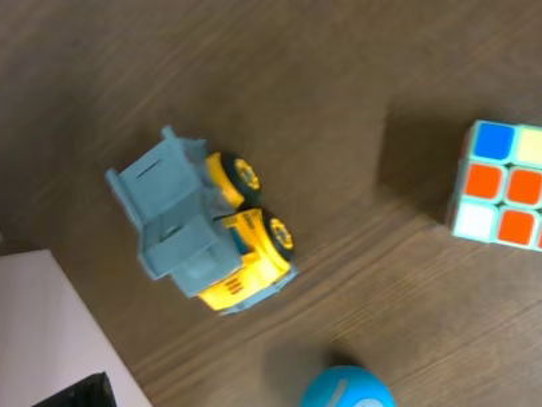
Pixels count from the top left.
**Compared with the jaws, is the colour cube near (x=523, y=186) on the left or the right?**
right

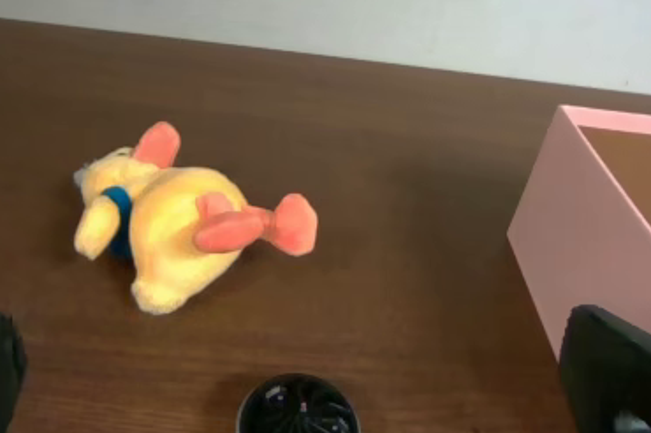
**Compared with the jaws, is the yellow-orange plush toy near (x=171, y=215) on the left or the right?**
left

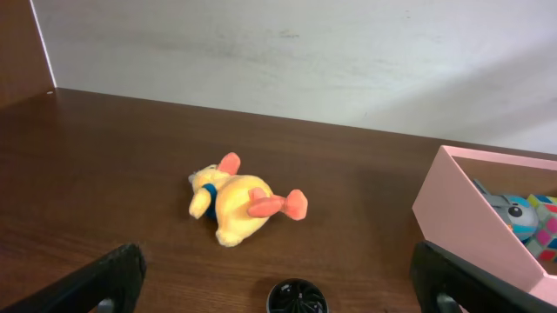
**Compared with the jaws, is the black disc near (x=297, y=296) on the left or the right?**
right

